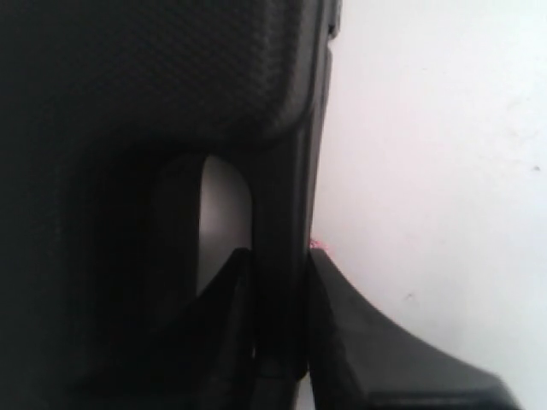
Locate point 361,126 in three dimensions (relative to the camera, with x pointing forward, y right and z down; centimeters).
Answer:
(12.9, 2.7, -1.9)

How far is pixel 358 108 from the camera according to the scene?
5.04 inches

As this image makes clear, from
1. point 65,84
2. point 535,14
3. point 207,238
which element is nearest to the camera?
point 65,84

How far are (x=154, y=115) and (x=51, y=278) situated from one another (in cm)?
3.9

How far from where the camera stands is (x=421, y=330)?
13.5 cm

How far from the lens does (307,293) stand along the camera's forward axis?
0.095 meters

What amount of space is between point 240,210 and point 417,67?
0.231 feet

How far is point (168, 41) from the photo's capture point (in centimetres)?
7.4

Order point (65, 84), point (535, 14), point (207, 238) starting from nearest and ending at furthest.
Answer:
point (65, 84)
point (535, 14)
point (207, 238)

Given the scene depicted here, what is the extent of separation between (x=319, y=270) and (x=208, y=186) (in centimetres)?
5.7

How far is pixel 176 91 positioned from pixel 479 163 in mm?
91

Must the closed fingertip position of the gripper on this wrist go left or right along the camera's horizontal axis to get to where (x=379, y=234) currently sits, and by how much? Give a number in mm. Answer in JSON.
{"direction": "right", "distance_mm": 32}

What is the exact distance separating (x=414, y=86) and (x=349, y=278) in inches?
2.49

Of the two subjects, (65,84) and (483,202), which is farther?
(483,202)

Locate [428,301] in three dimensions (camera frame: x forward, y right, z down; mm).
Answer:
(133, 49, 36)

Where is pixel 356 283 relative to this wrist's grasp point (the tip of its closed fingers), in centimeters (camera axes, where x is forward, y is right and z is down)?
(1.7, 2.6, -0.3)

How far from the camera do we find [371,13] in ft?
0.402

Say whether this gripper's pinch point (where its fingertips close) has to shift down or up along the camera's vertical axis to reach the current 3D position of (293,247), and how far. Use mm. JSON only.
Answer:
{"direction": "up", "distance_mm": 20}

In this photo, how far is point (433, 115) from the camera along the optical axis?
0.405 ft

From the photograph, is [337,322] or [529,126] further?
[529,126]

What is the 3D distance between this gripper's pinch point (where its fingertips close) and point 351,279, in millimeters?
30

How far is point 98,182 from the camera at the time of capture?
83 millimetres

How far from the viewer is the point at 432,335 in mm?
135

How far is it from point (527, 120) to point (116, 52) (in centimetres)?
10.8

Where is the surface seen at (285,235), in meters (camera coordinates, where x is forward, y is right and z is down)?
(0.094, 0.003, 0.011)

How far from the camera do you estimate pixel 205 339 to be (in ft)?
0.233

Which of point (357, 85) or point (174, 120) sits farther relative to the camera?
point (357, 85)
